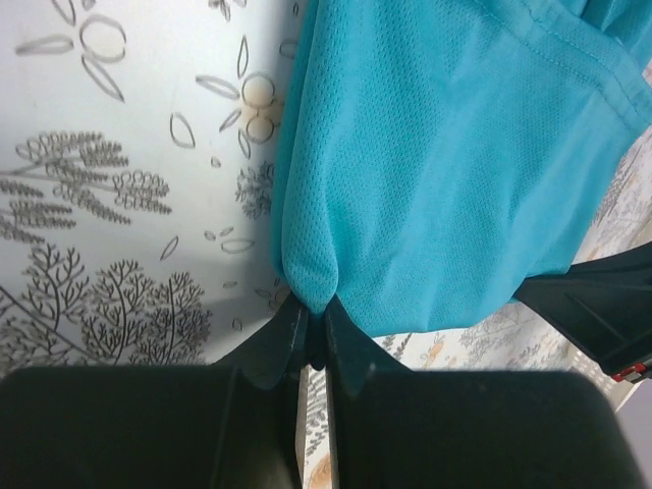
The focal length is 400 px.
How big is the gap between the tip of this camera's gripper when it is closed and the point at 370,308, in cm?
2.9

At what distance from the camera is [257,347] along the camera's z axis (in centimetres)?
8.8

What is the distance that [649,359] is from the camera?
0.25 m

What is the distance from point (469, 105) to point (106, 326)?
0.15m

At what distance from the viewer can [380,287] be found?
16.3cm

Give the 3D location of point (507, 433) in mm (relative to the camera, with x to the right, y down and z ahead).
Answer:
(14, 14, 30)

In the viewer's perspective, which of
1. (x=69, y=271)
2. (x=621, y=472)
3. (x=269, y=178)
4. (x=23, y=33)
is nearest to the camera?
(x=621, y=472)

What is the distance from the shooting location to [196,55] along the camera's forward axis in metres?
0.09

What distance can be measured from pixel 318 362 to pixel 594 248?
1.266 feet

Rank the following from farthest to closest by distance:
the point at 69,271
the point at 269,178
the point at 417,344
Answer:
the point at 417,344, the point at 269,178, the point at 69,271

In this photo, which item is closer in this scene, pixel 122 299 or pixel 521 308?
pixel 122 299

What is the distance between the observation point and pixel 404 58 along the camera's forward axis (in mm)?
124

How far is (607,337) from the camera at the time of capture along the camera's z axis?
26.6 cm

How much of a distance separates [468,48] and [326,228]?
84mm

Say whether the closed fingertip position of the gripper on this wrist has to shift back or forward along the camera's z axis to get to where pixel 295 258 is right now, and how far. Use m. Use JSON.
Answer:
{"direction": "back", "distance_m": 0.026}

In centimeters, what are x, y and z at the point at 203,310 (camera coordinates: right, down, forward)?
(-3.6, 2.0, 12.6)

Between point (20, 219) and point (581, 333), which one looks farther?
point (581, 333)

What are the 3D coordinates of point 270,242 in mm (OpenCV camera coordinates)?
(-15, -2, 129)

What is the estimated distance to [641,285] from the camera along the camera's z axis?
243mm

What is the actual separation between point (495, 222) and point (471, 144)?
0.05 metres

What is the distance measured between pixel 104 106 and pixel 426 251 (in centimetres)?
13.9

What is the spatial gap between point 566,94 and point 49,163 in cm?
21.2

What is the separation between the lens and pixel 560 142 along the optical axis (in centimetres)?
20.0

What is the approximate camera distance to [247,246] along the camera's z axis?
0.12m

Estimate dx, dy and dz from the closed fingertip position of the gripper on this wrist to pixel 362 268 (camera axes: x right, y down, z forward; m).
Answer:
(0.018, -0.010, 0.001)

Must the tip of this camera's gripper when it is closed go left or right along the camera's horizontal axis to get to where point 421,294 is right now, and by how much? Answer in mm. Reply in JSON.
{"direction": "right", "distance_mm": 50}

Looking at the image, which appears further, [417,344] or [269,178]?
[417,344]
